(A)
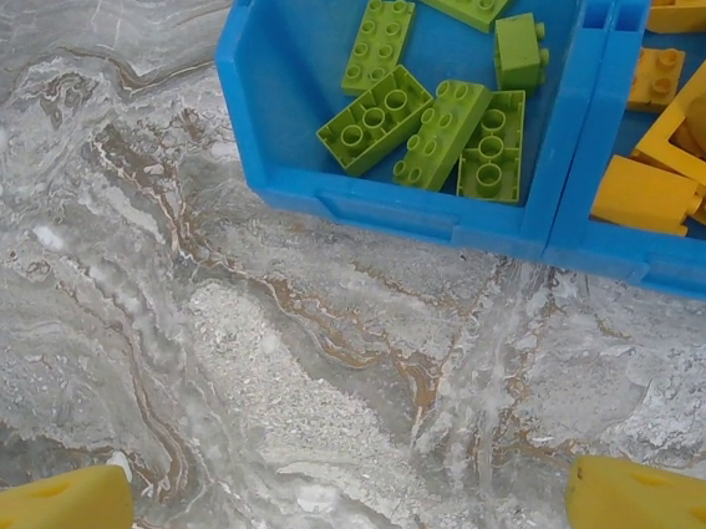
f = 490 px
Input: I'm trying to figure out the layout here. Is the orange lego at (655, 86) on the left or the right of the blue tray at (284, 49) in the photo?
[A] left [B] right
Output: [B]
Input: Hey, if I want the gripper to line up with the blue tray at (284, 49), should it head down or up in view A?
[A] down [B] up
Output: [B]
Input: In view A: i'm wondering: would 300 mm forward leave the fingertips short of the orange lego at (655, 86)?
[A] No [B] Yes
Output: [A]
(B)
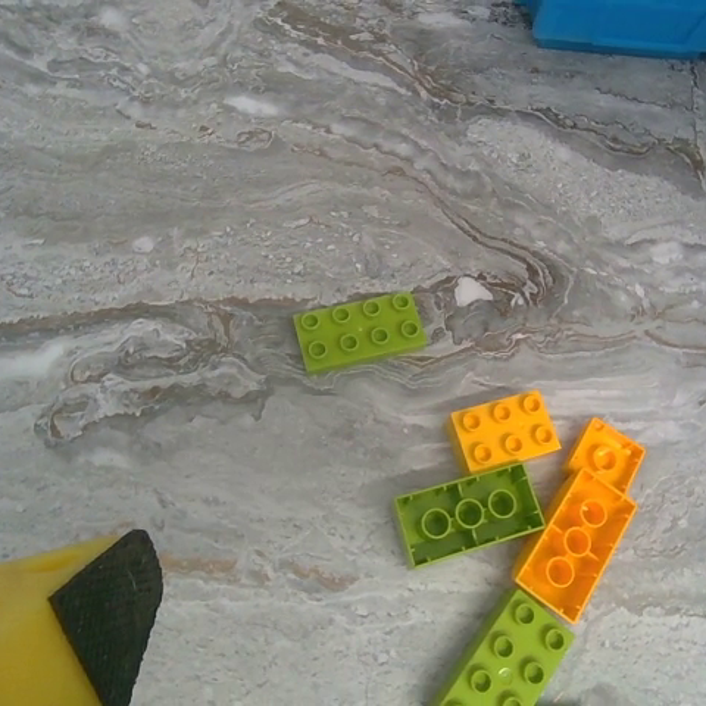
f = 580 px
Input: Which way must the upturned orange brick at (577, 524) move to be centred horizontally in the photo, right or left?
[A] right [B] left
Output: [B]
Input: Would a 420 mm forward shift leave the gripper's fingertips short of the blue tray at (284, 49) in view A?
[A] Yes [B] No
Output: [B]
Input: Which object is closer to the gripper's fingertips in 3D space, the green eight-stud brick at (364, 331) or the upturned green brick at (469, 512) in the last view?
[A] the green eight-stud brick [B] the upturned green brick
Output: [B]
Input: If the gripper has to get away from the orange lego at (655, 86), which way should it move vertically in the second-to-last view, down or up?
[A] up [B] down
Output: [B]
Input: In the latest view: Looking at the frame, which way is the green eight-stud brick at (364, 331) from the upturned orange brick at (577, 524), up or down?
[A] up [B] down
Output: [A]
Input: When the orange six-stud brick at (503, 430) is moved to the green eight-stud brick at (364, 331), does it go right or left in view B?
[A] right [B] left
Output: [B]
